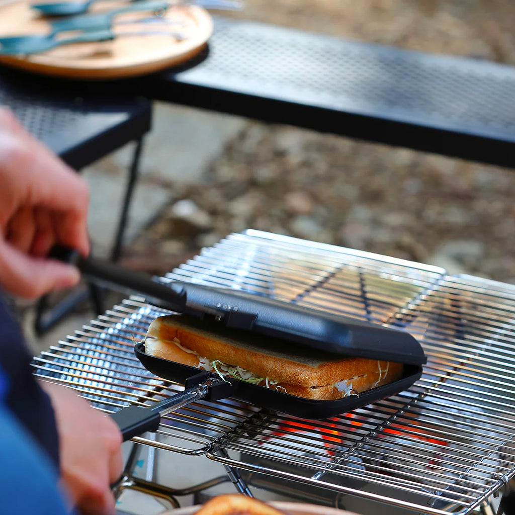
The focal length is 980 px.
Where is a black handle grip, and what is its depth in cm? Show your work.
Location: (125, 280)
Endpoints: (51, 250), (197, 313)
Apparent span = sqrt((197 - 51)^2 + (313 - 250)^2) = 159 px
True span ≈ 8.1 cm
Depth = focal length * true span / apparent span = 980 * 8.1 / 159 = 49.9 cm
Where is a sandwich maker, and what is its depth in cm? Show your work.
Location: (238, 324)
Endpoints: (50, 255), (421, 373)
Apparent span = sqrt((421 - 50)^2 + (373 - 255)^2) = 389 px
True span ≈ 23.2 cm
Depth = focal length * true span / apparent span = 980 * 23.2 / 389 = 58.4 cm
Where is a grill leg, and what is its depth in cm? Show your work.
Location: (235, 475)
Endpoints: (218, 448), (248, 496)
Apparent span = sqrt((248 - 218)^2 + (496 - 448)^2) = 57 px
True span ≈ 3.5 cm
Depth = focal length * true span / apparent span = 980 * 3.5 / 57 = 60.2 cm
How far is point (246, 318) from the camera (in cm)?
57.5
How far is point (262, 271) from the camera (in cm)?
80.3
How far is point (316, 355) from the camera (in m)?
0.606
